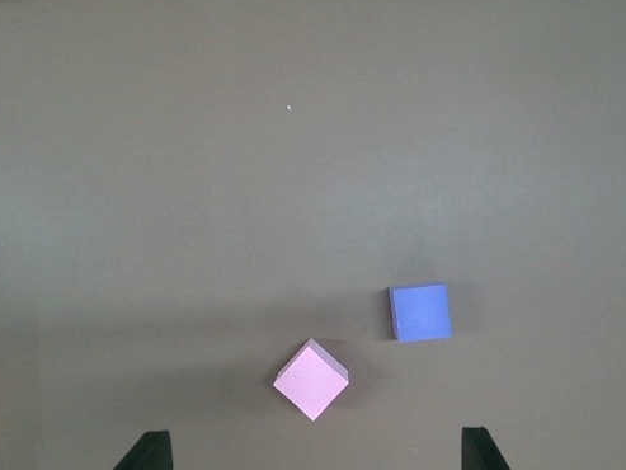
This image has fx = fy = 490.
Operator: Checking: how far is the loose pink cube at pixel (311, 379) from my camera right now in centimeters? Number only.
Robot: 54.5
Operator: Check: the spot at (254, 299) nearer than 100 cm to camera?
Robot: yep
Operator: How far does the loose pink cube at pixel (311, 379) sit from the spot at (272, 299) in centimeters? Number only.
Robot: 11.4
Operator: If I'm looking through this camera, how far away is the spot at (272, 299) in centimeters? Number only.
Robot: 60.8
